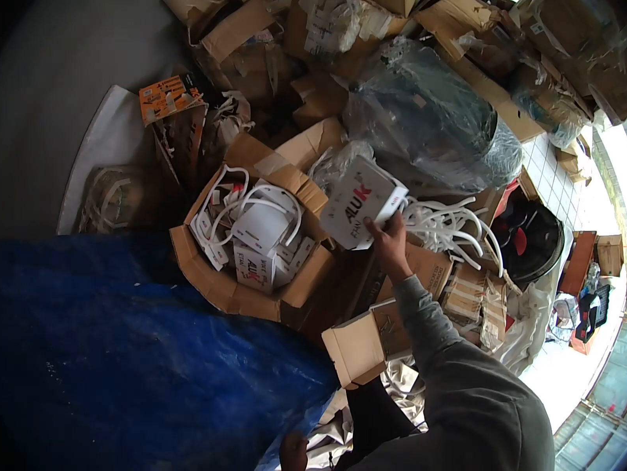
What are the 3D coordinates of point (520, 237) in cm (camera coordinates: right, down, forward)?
(91.0, 1.0, 77.3)

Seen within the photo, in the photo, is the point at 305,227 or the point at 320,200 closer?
the point at 320,200

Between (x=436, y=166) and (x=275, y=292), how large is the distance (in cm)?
64.4

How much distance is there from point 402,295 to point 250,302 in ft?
1.410

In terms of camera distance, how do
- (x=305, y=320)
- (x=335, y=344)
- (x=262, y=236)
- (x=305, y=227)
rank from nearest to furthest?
(x=335, y=344)
(x=262, y=236)
(x=305, y=227)
(x=305, y=320)

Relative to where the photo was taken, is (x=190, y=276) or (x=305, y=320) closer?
(x=190, y=276)

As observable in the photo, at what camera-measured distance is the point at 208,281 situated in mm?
664

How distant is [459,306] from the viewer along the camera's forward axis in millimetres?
549

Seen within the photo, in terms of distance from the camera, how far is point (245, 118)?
29.61 inches

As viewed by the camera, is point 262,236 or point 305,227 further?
point 305,227

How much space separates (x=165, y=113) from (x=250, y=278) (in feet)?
1.884

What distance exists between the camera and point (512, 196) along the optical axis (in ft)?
2.974

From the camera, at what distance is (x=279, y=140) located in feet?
3.143

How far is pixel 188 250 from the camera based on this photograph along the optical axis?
646 mm

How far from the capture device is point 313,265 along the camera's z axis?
74.6cm

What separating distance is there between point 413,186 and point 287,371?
3.153ft

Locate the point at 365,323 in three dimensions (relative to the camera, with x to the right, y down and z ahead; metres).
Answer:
(0.139, 0.241, 0.616)

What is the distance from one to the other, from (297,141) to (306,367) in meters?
0.761

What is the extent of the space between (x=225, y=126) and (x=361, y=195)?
1.683 ft

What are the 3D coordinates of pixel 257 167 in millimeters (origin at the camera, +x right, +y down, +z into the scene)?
(-163, -196, 670)

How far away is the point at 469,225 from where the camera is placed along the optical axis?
637 mm

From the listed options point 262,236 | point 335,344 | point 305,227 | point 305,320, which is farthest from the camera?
point 305,320

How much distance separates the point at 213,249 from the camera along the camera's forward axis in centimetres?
72.9
